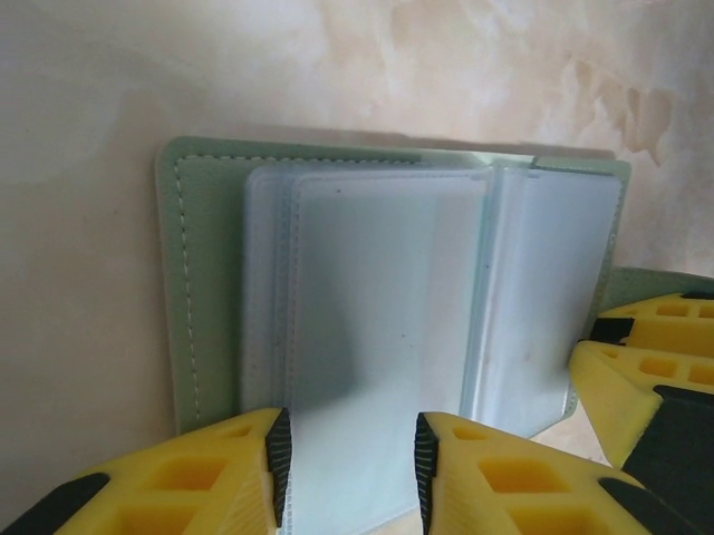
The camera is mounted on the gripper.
ok so the point at (229,486) and the point at (417,55), which one is further away from the camera in this shot
Answer:
The point at (417,55).
how far is it the point at (42,430) to the point at (229,486)
Report lengths in centimeters. Round it.
Answer:
4 centimetres.
Is the point at (305,259) farther from the camera than the point at (624,463), or is it the other way around?
Answer:
The point at (624,463).
In three-dimensional space, how far apart are the point at (624,463) and the point at (162,214) (centimeters)? Round it.
Answer:
16 centimetres.
What is the depth value of the point at (162,214) (centimeters)? Round it.
Answer:
8 centimetres.
Does the point at (38,176) sit beyond the 10 centimetres mark from the camera? (yes/no)
Answer:
No.
Compute the depth of the point at (42,430) in camera coordinates. Report lengths in centimeters. Round it.
Answer:
8 centimetres.
